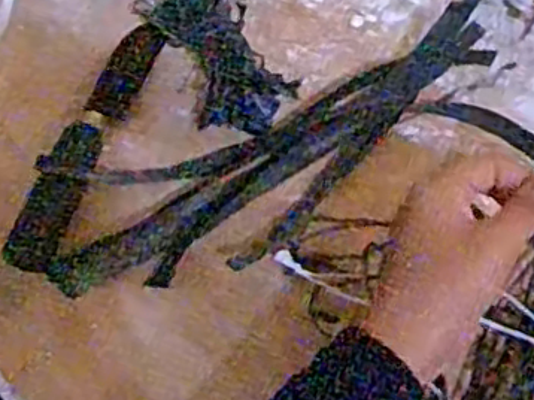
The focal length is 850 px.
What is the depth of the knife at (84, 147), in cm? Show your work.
Edge pixels: (145, 22), (17, 269)
True span parallel to the image plane ≈ 17.0 cm
Span in the image = √((145 − 17)² + (269 − 22)²) = 278 px
Depth = focal length × true span / span in the image = 850 × 17.0 / 278 = 52.0 cm
